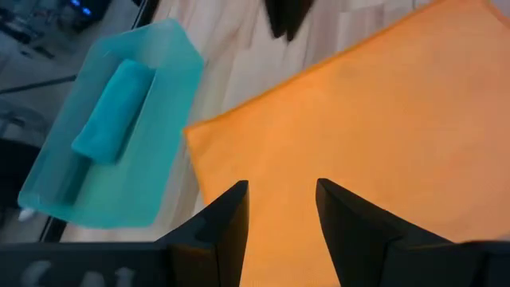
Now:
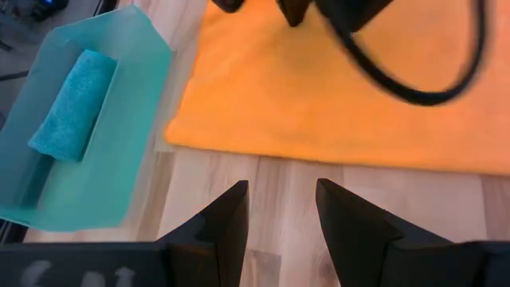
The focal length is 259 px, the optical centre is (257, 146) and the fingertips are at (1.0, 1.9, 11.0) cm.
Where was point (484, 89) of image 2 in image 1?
out of view
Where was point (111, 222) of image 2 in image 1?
[142, 222]
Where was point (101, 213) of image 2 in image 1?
[135, 213]
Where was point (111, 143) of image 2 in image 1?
[147, 148]
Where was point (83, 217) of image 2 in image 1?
[118, 216]
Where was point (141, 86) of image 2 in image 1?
[175, 94]
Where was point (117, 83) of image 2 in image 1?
[155, 91]
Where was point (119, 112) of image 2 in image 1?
[155, 118]
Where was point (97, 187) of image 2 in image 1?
[132, 189]
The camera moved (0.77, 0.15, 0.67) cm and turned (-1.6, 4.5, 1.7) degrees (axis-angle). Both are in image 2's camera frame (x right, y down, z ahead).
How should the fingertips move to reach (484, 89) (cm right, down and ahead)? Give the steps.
Same point in image 1: out of view, so can't triangulate
Depth by eye ≈ 18.5 cm
Right of the camera ≈ 16.4 cm
Down from the camera ≈ -4.1 cm
Offset = (right, down, depth) − fingertips = (16.4, -4.1, 18.5) − (1.0, 1.9, 11.0) = (15.4, -6.0, 7.5) cm
Is that point where the fingertips would close? no
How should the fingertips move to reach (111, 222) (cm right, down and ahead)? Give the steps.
Same point in image 1: (142, 222)
Lens distortion: small, but the shift is too small to rely on once the turn is undone
Depth by eye ≈ 26.3 cm
Right of the camera ≈ -15.0 cm
Down from the camera ≈ 7.8 cm
Offset = (right, down, depth) − fingertips = (-15.0, 7.8, 26.3) − (1.0, 1.9, 11.0) = (-16.0, 5.9, 15.3) cm
Is that point where the fingertips would close? no
